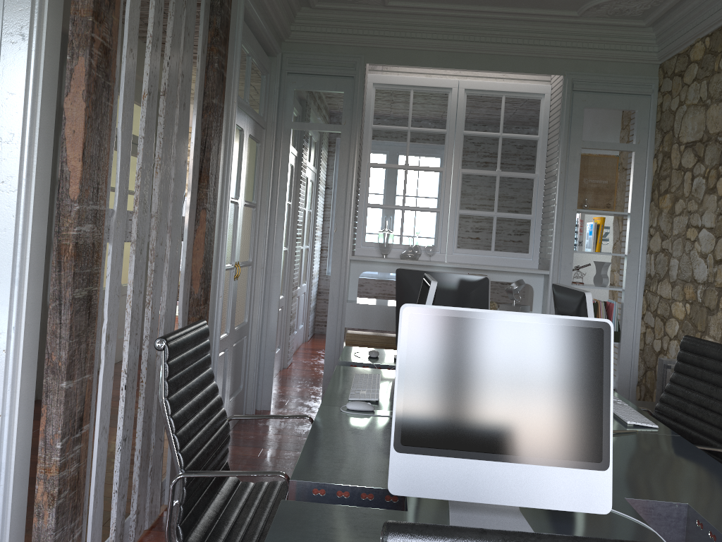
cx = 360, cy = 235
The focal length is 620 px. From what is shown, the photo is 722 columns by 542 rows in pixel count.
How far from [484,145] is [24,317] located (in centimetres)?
372

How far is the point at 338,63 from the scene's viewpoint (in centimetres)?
470

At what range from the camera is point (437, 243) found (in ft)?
16.4

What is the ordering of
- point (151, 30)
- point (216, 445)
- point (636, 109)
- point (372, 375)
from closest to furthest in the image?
point (216, 445) → point (151, 30) → point (372, 375) → point (636, 109)

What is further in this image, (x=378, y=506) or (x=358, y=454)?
(x=358, y=454)

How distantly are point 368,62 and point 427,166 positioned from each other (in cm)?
94

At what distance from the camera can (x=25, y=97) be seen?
2119mm

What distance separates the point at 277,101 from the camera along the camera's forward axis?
15.1 feet

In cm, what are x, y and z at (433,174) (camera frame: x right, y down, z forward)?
(58, -49, 502)

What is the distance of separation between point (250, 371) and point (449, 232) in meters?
1.87

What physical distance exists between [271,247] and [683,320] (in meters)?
2.86

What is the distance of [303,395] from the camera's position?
17.1ft

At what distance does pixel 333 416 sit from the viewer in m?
2.16

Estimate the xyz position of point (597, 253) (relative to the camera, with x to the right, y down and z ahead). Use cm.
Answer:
(176, 13, 466)

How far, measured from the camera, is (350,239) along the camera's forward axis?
4690mm

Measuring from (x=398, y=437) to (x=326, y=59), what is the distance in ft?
12.3

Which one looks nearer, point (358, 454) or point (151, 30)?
point (358, 454)

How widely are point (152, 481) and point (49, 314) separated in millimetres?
1251

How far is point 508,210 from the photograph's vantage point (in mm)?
4996

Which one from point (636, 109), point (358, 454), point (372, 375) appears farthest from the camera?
point (636, 109)

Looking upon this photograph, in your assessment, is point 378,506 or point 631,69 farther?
point 631,69

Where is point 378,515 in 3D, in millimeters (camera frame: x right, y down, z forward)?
(41, 635, 1420)

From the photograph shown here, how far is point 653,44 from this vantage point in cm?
452
